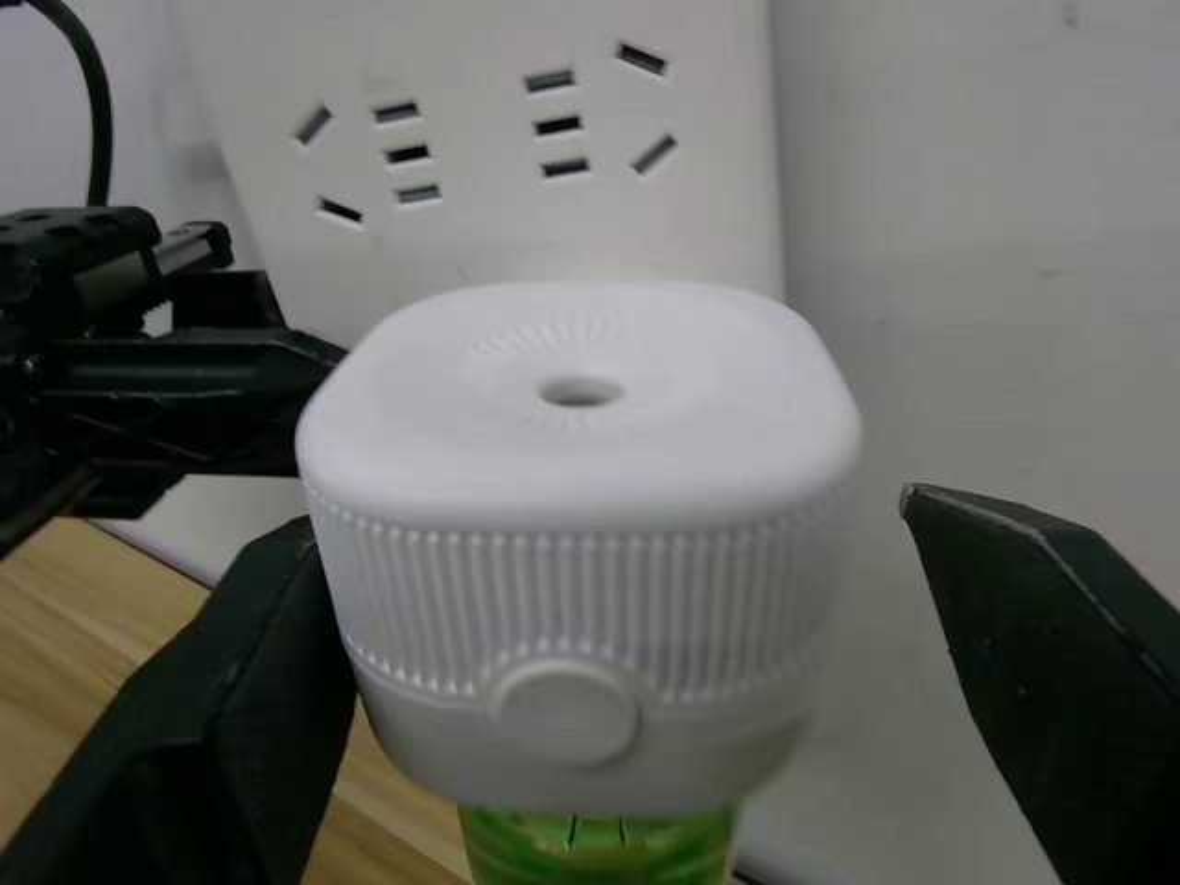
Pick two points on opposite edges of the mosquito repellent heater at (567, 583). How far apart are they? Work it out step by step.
True size ≈ 4.8 cm
Opposite edges: (329, 583), (834, 583)
Size in the image = 834 − 329 = 505 px
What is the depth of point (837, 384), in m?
0.074
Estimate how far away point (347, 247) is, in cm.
11.5
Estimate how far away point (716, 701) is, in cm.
6.4
